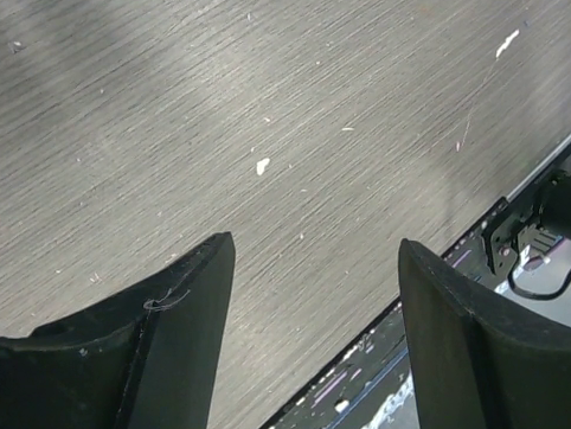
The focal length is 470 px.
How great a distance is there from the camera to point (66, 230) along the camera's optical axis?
0.224 m

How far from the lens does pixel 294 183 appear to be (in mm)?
288

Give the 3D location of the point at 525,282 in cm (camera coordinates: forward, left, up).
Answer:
(53.8, -28.8, -8.2)

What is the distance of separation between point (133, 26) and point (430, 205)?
26.7 cm

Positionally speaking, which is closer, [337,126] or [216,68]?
[216,68]

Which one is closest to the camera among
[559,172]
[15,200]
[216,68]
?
[15,200]

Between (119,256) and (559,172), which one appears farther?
(559,172)

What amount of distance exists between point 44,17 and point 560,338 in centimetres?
20.4

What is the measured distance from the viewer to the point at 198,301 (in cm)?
11.0

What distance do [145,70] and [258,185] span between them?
0.301ft

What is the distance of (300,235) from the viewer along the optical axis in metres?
0.308

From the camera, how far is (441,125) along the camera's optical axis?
34.5 centimetres

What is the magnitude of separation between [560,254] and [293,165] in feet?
1.523

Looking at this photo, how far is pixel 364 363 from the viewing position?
412 millimetres

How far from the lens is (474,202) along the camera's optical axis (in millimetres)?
414

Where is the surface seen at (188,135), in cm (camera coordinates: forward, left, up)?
(23.8, 4.9, 4.0)

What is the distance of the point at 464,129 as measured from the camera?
1.193 ft

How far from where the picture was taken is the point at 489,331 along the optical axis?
73 mm

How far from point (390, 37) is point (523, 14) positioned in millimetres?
148

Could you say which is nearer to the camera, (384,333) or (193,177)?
(193,177)

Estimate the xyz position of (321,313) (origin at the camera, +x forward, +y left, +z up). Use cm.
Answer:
(35.3, -2.8, -7.4)

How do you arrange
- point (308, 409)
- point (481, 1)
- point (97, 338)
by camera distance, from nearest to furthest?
1. point (97, 338)
2. point (481, 1)
3. point (308, 409)

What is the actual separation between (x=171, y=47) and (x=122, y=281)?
0.122m
